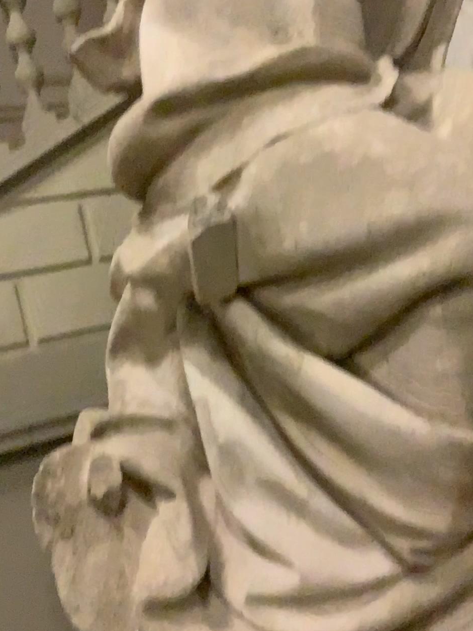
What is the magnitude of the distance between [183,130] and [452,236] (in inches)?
26.0

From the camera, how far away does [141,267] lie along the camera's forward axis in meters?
1.87

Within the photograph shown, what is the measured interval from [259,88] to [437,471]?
2.98ft

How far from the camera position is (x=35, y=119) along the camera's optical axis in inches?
135

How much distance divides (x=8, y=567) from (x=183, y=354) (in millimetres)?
1331

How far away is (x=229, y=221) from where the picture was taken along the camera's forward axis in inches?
66.7

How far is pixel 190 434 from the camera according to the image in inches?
79.8

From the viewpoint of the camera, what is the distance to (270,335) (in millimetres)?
1808

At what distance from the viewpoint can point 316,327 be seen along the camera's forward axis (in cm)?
171

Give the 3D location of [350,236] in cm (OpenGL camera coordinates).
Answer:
(23, 16, -164)

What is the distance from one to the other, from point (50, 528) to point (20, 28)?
2526 millimetres

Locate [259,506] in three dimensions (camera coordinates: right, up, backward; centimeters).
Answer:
(5, -44, -190)

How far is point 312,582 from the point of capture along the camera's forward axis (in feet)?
6.18

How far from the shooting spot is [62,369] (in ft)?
11.2

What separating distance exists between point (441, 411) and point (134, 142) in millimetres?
935

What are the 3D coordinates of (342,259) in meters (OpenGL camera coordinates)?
(0.22, 0.12, -1.67)

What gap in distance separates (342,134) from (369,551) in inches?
37.0

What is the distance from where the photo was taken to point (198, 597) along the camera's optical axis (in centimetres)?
196
